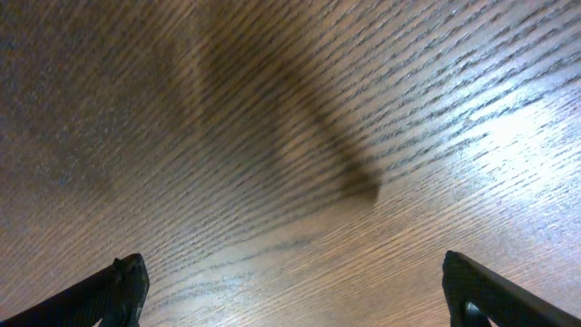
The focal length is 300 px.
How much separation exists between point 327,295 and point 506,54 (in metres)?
0.124

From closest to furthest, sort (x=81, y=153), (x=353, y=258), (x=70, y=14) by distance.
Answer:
1. (x=70, y=14)
2. (x=81, y=153)
3. (x=353, y=258)

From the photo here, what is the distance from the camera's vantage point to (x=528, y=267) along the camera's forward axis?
0.132 metres

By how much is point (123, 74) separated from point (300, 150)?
2.51 inches

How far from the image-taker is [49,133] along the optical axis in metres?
0.108

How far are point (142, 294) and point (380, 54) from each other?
0.108m

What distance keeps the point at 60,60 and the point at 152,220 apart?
0.068 meters

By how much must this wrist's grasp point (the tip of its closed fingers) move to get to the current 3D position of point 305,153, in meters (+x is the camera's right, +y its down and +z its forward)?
(0.007, -0.038, 0.012)

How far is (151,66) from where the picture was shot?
9.4cm

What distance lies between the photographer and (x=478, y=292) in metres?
0.073

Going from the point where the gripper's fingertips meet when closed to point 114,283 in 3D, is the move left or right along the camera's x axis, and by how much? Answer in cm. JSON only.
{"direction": "left", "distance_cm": 4.8}

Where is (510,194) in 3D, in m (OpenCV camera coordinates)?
(0.086, 0.013, 0.113)

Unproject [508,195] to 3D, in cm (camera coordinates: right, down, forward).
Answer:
(8.6, 1.3, 11.3)

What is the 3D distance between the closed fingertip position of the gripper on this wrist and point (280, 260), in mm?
42

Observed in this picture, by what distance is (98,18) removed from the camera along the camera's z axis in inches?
3.44

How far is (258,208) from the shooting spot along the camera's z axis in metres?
0.121

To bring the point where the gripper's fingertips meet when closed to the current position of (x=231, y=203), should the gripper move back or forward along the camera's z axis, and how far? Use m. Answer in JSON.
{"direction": "forward", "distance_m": 0.026}

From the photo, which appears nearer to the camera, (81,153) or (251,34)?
(251,34)

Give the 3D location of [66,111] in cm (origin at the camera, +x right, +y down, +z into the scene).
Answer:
(-7.8, -1.8, 10.3)

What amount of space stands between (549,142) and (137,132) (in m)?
0.145

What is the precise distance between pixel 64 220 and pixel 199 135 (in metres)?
0.080

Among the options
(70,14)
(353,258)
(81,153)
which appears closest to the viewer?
(70,14)

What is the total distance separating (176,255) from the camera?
0.137 metres

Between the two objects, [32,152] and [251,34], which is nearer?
[251,34]

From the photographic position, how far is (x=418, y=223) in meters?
0.122

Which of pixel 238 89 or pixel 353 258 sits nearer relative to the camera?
pixel 238 89

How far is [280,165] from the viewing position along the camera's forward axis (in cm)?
11.0
